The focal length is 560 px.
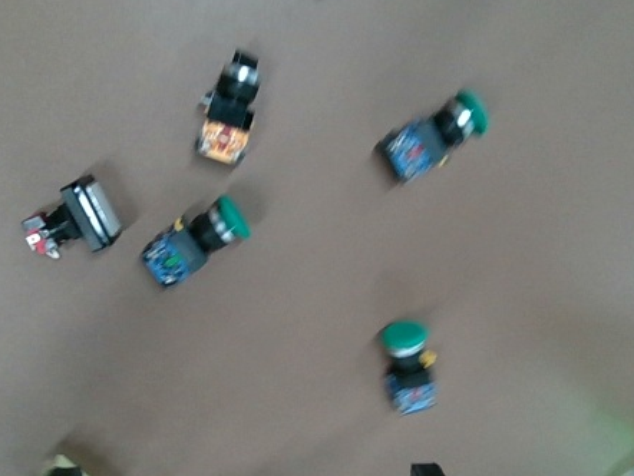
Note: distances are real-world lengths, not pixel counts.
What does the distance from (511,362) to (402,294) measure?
0.14 m

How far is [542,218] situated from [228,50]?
0.989 feet

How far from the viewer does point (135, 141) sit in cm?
40.5

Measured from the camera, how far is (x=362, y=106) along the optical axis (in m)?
0.44

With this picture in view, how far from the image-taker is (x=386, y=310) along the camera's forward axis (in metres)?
0.48

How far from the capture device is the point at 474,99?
16.90 inches

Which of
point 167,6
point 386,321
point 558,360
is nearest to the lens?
point 167,6

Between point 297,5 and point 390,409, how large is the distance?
1.155 ft

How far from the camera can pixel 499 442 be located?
1.802 ft

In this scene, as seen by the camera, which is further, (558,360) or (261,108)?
(558,360)

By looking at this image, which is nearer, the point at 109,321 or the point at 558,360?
the point at 109,321

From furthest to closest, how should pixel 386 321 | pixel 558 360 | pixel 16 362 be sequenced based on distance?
pixel 558 360 → pixel 386 321 → pixel 16 362

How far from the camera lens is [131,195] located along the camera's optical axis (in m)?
0.41

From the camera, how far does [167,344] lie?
44.7 cm

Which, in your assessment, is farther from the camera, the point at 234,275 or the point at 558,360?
the point at 558,360

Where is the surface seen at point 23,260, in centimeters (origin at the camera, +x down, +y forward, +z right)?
(1.7, 40.6, -22.2)

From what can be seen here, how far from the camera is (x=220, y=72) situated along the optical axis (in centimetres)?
40.8

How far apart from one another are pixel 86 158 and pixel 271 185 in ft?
0.46

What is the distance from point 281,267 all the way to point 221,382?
4.46 inches

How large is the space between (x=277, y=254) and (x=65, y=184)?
17.0 centimetres

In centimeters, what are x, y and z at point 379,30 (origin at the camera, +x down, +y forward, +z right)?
(-15.5, 42.8, 4.6)

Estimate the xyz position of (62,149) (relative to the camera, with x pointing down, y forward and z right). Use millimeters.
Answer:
(-64, 395, -185)

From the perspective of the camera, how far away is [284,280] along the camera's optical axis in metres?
0.46
